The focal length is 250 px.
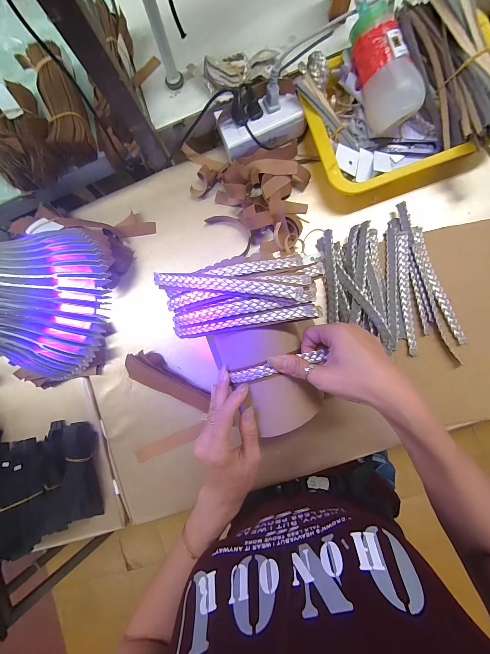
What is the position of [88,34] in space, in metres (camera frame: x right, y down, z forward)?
(-0.151, -0.282, 0.240)

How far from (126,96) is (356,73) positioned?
305 mm

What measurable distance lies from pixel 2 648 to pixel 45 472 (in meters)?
2.149

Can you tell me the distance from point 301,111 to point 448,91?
0.184 m

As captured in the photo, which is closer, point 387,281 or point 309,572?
point 309,572

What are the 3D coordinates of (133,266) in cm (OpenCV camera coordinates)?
(-18.4, -10.0, 41.3)

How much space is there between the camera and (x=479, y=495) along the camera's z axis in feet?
0.752

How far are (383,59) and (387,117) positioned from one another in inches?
2.38

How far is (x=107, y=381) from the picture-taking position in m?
0.413

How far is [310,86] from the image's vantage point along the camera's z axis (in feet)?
1.122

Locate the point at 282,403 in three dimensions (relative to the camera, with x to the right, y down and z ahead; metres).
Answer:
(0.041, 0.083, 0.271)

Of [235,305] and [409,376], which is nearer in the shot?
[235,305]

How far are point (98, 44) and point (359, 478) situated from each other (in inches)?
24.00

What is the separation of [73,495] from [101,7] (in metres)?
0.703

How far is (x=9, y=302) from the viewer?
0.382 feet

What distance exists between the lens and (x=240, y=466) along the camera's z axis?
0.848 feet

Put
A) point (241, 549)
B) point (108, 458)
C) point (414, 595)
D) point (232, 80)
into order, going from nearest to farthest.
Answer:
1. point (414, 595)
2. point (241, 549)
3. point (232, 80)
4. point (108, 458)

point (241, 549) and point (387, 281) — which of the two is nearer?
point (241, 549)

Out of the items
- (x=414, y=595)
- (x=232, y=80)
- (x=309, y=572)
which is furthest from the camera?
(x=232, y=80)

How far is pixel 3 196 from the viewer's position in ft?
1.380

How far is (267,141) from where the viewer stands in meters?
0.380

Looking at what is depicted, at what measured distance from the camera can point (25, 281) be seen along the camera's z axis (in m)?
0.121

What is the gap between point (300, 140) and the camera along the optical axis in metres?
0.387
